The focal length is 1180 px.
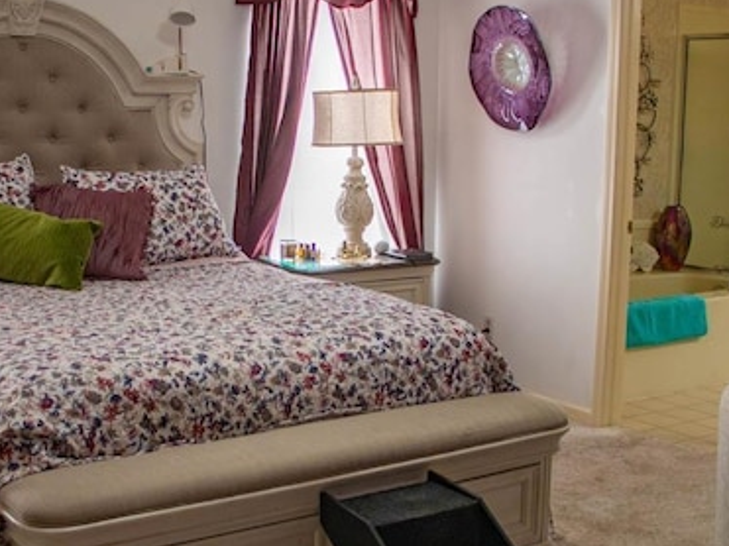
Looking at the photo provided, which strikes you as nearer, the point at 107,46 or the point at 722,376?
the point at 107,46

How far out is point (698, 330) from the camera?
5732 mm

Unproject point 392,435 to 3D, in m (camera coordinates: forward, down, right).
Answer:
(2.99, 0.41, 0.07)

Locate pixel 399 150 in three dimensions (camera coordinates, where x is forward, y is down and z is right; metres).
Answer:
(5.47, -0.56, 0.16)

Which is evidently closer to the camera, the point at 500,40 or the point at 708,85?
the point at 500,40

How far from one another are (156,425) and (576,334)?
2.74m

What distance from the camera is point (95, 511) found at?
249cm

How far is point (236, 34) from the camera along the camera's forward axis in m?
5.05

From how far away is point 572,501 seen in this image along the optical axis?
406 cm

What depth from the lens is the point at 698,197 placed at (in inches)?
273

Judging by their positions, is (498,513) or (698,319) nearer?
(498,513)

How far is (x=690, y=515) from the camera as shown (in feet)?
13.0

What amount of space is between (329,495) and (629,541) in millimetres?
1318

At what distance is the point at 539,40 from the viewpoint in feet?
16.9

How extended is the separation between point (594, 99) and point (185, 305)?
2223 mm

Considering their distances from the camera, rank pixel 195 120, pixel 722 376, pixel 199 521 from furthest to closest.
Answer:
pixel 722 376 > pixel 195 120 > pixel 199 521

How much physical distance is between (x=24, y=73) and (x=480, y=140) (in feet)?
6.94

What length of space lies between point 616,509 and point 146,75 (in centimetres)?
247

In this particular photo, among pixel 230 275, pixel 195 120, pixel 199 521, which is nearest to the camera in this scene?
pixel 199 521

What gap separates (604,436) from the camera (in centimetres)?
487

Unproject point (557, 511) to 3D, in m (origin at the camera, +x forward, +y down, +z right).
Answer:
(3.94, 0.80, 0.64)

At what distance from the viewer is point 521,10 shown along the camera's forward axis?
522cm

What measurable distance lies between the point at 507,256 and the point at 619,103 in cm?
92
